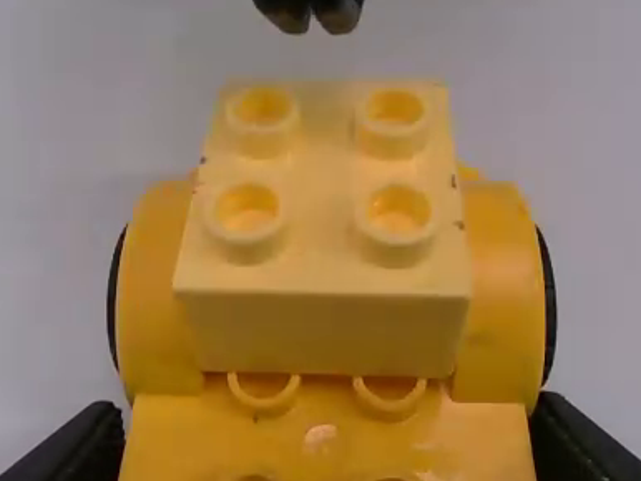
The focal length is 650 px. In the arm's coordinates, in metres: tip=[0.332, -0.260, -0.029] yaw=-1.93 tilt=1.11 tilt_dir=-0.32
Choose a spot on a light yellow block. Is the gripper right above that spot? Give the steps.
Light yellow block: at (324, 332)
Where the gripper would land: (323, 435)
Gap right in the image ≈ 0.002 m
Gap up in the image ≈ 0.003 m
Image right, in the arm's axes = (cos(yaw), sin(yaw)) = (cos(-1.93), sin(-1.93)) = (-0.352, -0.936)
Image up, in the arm's axes = (-sin(yaw), cos(yaw)) = (0.936, -0.352)
Move = gap right × image right + gap up × image up = 0.002 × (-0.352, -0.936) + 0.003 × (0.936, -0.352) = (0.002, -0.003) m
Goal = tip + move = (0.332, -0.260) + (0.002, -0.003) = (0.334, -0.263) m
Length of the move = √(0.002² + (-0.003)²) = 0.004 m
Lined up (within 0.02 m)? 0.004 < 0.02, so yes
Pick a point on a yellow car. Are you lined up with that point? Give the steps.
Yellow car: at (321, 458)
Where the gripper would land: (323, 435)
Gap right in the image ≈ 0.001 m
Gap up in the image ≈ -0.008 m
Image right, in the arm's axes = (cos(yaw), sin(yaw)) = (cos(-1.93), sin(-1.93)) = (-0.352, -0.936)
Image up, in the arm's axes = (-sin(yaw), cos(yaw)) = (0.936, -0.352)
Move = gap right × image right + gap up × image up = 0.001 × (-0.352, -0.936) + (-0.008) × (0.936, -0.352) = (-0.008, 0.002) m
Goal = tip + move = (0.332, -0.260) + (-0.008, 0.002) = (0.324, -0.258) m
Length of the move = √((-0.008)² + 0.002²) = 0.008 m
Lined up (within 0.02 m)? 0.008 < 0.02, so yes
